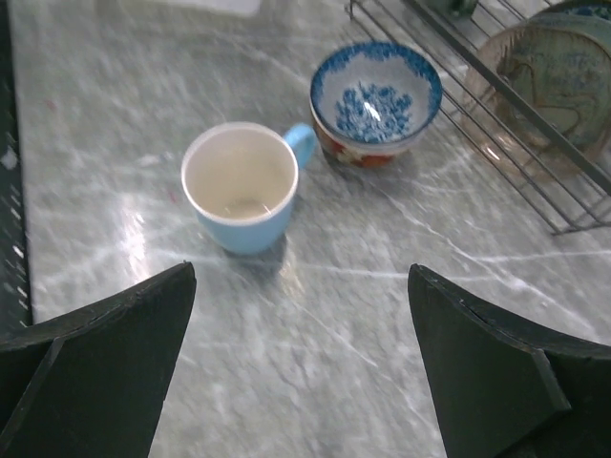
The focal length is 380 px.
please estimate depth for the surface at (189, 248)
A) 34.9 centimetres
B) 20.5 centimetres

A)

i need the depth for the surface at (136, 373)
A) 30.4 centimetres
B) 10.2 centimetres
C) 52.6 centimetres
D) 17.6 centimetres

B)

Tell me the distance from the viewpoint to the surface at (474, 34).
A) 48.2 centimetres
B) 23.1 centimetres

A)

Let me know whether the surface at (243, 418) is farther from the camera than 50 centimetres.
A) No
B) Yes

A)

